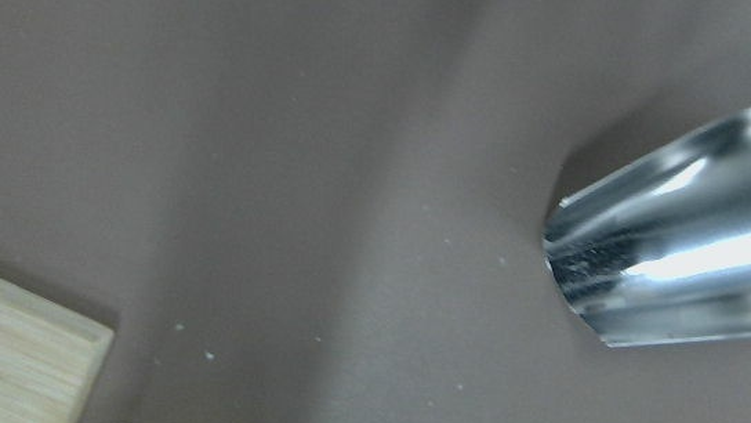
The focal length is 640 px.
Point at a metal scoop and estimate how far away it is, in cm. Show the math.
Pixel: (718, 242)
Edge pixels: (708, 124), (725, 339)
Span in the image = √((725 - 708)² + (339 - 124)²) = 216 px
Physical span ≈ 9.3 cm
Distance = focal length · physical span / span in the image = 640 · 9.3 / 216 = 27.6 cm
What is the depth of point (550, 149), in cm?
29.0
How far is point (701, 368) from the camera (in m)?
0.298
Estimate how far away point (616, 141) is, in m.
0.289
